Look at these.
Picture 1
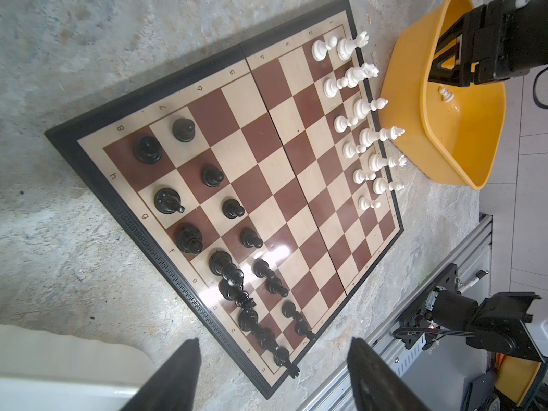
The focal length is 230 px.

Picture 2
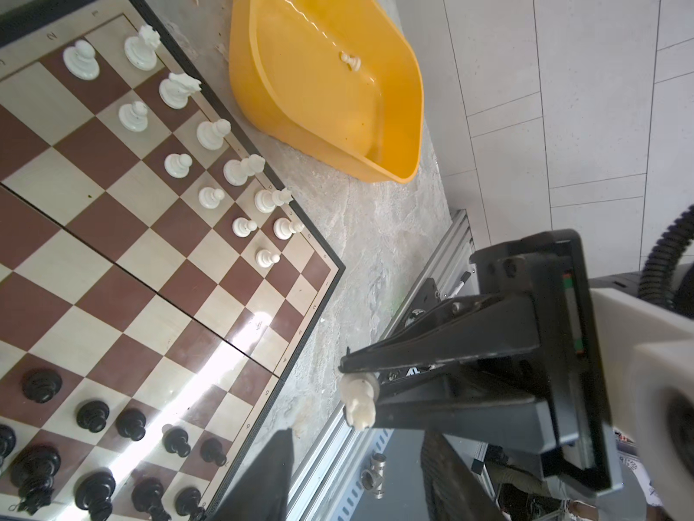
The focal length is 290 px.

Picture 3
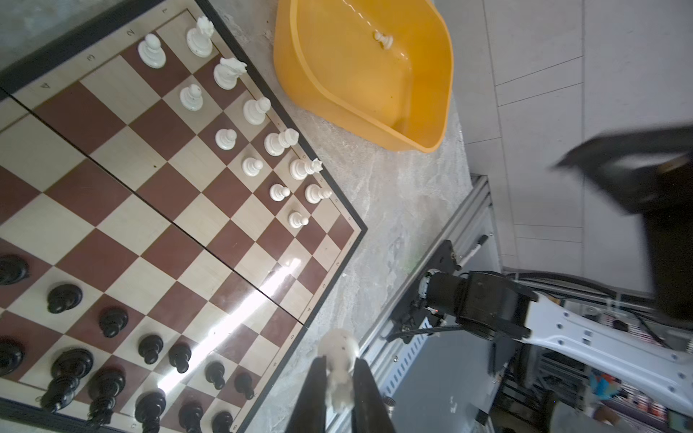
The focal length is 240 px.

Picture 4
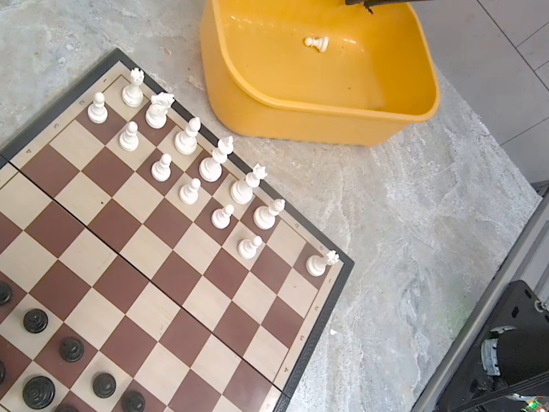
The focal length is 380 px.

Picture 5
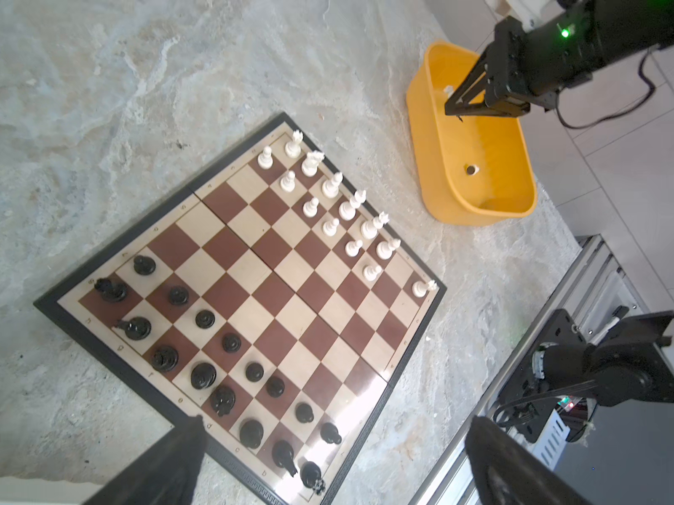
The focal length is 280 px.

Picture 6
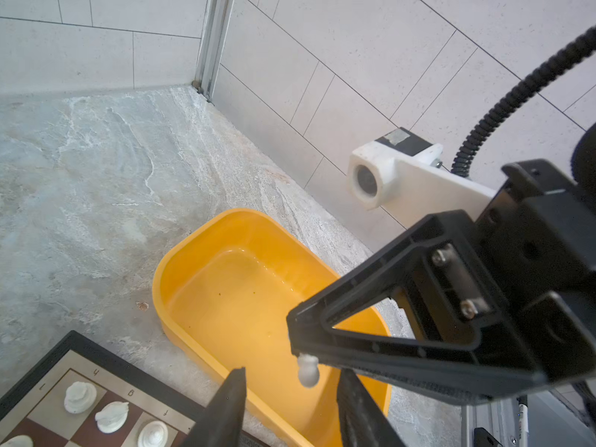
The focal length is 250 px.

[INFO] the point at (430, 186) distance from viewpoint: 14.1 centimetres
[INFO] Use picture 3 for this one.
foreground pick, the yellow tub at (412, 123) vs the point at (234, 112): the point at (234, 112)
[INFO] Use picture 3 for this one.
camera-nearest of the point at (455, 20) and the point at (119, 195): the point at (119, 195)
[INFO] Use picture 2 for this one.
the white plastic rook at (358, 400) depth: 11.1 centimetres
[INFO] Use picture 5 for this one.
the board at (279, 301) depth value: 28.3 centimetres
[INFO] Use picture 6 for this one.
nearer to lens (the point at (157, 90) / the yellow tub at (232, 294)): the yellow tub at (232, 294)
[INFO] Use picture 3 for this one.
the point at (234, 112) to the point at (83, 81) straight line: 9.5 centimetres
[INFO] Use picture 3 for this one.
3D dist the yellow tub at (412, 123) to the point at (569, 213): 43.3 centimetres
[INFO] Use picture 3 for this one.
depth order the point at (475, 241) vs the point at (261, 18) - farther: the point at (475, 241)
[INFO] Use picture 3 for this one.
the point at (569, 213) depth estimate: 52.3 centimetres
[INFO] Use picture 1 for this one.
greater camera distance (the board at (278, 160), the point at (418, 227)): the point at (418, 227)
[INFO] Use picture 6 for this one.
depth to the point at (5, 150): 27.6 centimetres
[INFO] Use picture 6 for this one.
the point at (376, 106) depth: 45.6 centimetres
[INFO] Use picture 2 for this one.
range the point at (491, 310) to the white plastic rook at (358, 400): 6.1 centimetres
